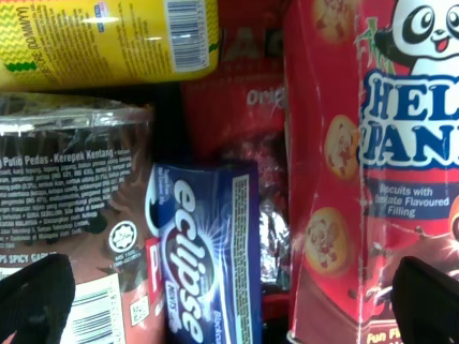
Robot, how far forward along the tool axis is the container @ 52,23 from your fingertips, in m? 0.045 meters
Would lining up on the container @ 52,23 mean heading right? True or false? False
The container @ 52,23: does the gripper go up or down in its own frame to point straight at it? Up
